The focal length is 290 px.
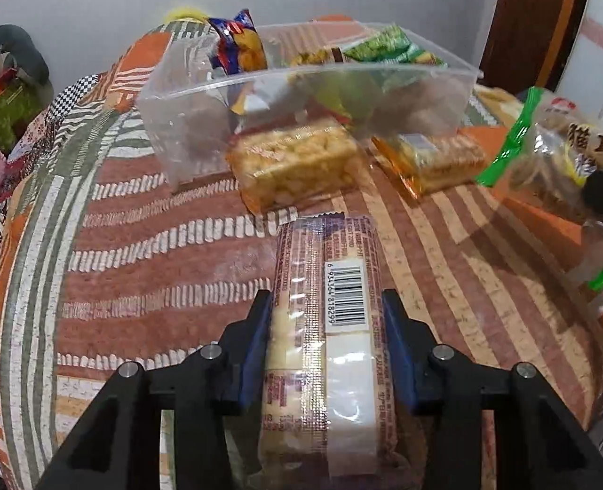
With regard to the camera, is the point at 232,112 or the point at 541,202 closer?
the point at 541,202

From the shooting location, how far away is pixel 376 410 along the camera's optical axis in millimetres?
81

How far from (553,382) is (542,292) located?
5.4 centimetres

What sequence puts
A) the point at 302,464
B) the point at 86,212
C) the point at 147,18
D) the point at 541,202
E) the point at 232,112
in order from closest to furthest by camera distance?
the point at 302,464 → the point at 541,202 → the point at 232,112 → the point at 86,212 → the point at 147,18

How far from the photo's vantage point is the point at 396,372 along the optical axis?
0.080m

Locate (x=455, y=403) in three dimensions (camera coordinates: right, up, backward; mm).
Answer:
(36, -39, -55)

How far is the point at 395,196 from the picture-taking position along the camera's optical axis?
0.575ft

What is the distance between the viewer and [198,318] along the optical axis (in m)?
0.138

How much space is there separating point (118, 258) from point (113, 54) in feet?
5.314

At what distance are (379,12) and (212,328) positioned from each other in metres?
1.934

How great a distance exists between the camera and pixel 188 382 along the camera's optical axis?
0.067 meters

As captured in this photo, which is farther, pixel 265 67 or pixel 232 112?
pixel 265 67

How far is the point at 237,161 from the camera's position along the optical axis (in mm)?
163

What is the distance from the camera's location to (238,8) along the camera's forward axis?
1112mm

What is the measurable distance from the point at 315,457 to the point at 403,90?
21.5 cm

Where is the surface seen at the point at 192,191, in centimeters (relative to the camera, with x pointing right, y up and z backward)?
(-7.8, 3.7, -19.2)

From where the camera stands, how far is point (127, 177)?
0.214 m

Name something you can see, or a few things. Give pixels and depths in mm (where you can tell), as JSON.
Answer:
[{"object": "yellow rice-cracker pack", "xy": [296, 164], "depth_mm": 157}, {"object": "striped patchwork cover", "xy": [150, 258], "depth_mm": 165}, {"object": "orange-wrapped pack", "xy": [437, 154], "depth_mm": 169}, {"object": "long biscuit pack", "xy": [324, 258]}]
